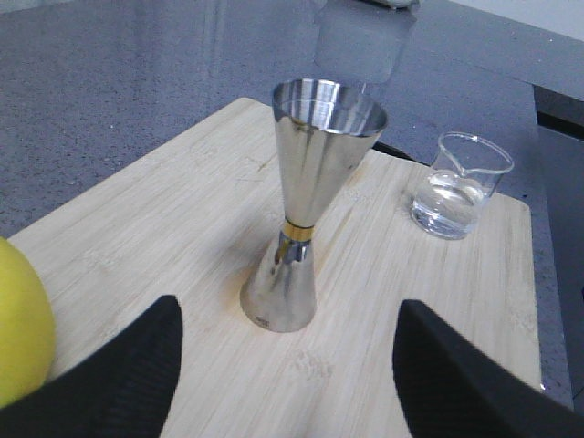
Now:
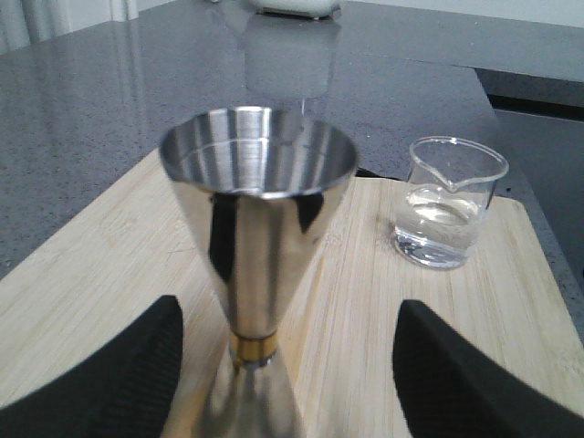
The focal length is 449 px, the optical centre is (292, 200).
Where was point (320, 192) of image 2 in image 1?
[360, 136]
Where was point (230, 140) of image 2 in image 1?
[310, 100]
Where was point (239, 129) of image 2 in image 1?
[318, 94]
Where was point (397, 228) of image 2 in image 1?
[416, 202]
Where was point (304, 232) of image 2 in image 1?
[344, 159]
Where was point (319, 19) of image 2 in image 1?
[397, 9]
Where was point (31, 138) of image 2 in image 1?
[137, 72]
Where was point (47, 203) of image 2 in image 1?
[148, 126]
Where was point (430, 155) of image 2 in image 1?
[453, 146]
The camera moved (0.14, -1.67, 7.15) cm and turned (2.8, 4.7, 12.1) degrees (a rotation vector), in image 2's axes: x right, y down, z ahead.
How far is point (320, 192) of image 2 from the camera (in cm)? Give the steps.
In image 1: (360, 136)
Lens distortion: small
Without the rotation = (360, 136) rotated by (-2.8, -4.7, -12.1) degrees = (310, 150)
Parallax in y = 150 - 192 = -42 px
Pixels from centre = 150 - 200 = -50 px
Depth = (focal length × move down - pixels from centre × move ahead) / parallax = (449 × (-1.67) - (-50) × 7.15) / (-42) = (-749.83 - (-357.5)) / (-42) = -392.33 / (-42) = 9.3 cm
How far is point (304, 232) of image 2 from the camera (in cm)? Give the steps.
In image 1: (344, 159)
Lens distortion: small
Without the rotation = (344, 159) rotated by (-2.8, -4.7, -12.1) degrees = (300, 175)
Parallax in y = 175 - 232 = -57 px
Pixels from centre = 175 - 200 = -25 px
Depth = (focal length × move down - pixels from centre × move ahead) / parallax = (449 × (-1.67) - (-25) × 7.15) / (-57) = (-749.83 - (-178.75)) / (-57) = -571.08 / (-57) = 10.0 cm
